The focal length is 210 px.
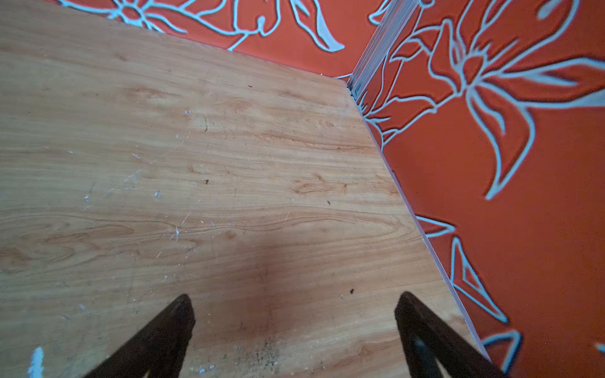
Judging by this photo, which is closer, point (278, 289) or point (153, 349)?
point (153, 349)

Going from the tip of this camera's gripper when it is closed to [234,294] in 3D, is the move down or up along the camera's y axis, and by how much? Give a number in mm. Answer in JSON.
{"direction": "down", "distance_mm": 40}

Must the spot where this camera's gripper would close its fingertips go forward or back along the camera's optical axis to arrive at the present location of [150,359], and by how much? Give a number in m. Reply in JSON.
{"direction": "back", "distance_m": 0.026}

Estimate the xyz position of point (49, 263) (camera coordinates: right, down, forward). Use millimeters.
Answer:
(-178, 55, 154)

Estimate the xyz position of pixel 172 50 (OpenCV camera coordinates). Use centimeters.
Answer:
(-19.4, -19.6, 33.5)

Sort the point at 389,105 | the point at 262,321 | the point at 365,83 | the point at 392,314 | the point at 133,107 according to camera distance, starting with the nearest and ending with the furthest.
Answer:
the point at 262,321 < the point at 392,314 < the point at 133,107 < the point at 389,105 < the point at 365,83

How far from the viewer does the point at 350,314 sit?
8.19 inches

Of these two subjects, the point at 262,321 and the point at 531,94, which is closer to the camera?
the point at 262,321

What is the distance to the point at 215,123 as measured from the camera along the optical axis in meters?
0.282

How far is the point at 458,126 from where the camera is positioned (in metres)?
0.334

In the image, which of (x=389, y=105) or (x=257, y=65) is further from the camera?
(x=389, y=105)

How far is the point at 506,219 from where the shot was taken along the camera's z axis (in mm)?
279

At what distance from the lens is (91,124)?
223mm

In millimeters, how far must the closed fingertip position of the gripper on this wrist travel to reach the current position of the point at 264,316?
108

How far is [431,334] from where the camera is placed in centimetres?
7.2

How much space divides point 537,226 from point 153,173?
0.439m

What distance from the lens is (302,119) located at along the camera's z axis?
1.166ft

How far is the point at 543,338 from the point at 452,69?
1.171ft

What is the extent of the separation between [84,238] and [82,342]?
7.0cm

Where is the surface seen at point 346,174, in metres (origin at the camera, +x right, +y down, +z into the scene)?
(0.077, -0.011, 0.318)

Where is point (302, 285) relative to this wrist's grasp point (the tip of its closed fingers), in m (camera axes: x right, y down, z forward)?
(0.008, 0.043, 0.113)

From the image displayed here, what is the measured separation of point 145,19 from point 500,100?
22.15 inches

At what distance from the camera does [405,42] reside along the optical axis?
42.7cm

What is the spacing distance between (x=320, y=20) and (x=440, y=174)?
353mm

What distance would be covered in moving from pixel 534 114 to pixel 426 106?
147 mm

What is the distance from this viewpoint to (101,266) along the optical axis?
0.534 feet

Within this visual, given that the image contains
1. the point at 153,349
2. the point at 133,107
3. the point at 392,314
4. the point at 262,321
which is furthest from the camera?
the point at 133,107
